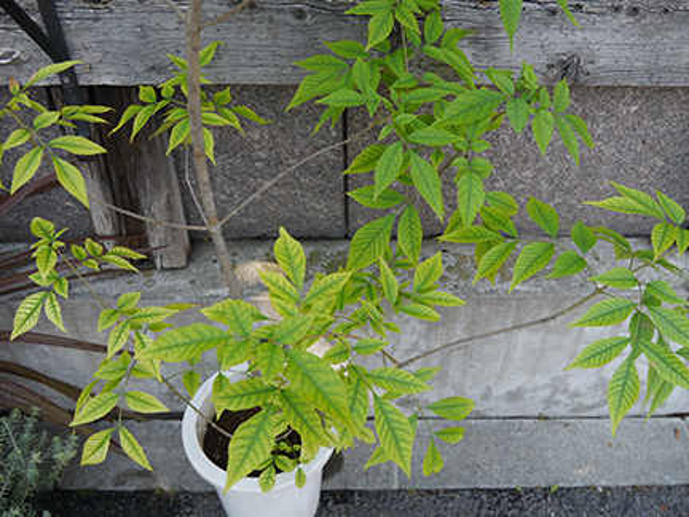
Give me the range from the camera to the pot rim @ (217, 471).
approx. 45.3 inches
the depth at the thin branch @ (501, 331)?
approx. 40.9 inches
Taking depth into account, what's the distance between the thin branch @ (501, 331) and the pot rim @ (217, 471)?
approx. 22.3 inches
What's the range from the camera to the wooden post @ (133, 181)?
approx. 49.0 inches
